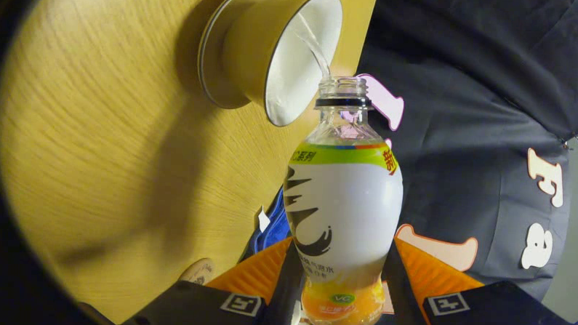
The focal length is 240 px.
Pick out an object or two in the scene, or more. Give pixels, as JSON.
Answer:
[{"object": "teacup", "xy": [276, 53]}, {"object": "water bottle", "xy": [343, 210]}]

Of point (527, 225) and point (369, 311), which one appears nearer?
point (369, 311)

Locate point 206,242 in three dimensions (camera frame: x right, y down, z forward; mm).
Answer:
(-102, 107, 249)

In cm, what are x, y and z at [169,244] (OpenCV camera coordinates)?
(-11.3, 8.6, 18.0)

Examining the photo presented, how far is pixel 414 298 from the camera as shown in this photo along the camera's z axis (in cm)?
6.6

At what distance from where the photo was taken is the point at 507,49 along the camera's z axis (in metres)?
0.485

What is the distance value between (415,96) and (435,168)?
29.8cm

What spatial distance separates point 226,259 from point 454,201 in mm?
642

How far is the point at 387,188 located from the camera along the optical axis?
0.273 ft

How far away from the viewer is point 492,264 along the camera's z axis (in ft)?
1.505

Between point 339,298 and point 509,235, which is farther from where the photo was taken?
point 509,235

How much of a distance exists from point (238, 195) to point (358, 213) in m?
0.223

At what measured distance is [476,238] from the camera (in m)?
0.502

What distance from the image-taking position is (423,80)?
676 mm

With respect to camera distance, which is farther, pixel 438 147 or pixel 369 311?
pixel 438 147

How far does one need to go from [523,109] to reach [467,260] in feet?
2.571

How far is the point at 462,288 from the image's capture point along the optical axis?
0.206 feet

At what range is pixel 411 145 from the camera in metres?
0.673
